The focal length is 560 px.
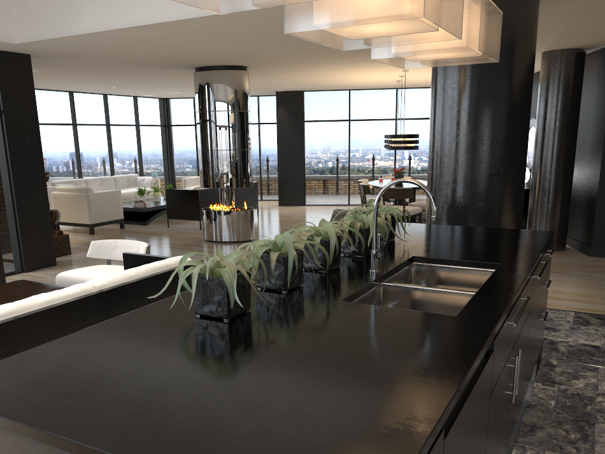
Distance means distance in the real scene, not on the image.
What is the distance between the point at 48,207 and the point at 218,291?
6.55 metres

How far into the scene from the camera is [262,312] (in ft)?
6.35

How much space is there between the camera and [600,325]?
4285mm

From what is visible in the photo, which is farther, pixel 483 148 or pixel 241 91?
pixel 241 91

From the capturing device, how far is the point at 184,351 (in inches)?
62.2

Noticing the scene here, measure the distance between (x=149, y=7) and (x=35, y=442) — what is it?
16.9ft

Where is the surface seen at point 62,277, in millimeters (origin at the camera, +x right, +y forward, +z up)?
(-2305, 5335, -488)

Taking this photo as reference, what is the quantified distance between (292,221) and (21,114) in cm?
565

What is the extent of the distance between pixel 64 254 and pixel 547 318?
677 cm

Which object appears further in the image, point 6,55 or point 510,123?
point 6,55

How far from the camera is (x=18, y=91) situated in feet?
23.5

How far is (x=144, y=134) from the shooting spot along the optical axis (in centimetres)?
1479

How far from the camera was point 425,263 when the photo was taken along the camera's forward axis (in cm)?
282

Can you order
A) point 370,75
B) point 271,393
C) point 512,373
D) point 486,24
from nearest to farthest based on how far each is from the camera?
1. point 271,393
2. point 512,373
3. point 486,24
4. point 370,75

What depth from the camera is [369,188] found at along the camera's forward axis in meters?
10.3

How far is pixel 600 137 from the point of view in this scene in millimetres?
7655

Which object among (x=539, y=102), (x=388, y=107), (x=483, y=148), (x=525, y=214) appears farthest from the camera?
(x=388, y=107)

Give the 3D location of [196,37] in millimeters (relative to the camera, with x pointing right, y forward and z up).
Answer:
(-1156, 6330, 2053)

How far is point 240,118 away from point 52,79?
12.5ft

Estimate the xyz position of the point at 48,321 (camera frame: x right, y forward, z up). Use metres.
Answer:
(-1.44, 3.12, -0.53)

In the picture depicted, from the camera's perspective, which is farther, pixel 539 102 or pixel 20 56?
pixel 539 102

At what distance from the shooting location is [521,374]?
260 cm

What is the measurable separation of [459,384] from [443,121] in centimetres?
363
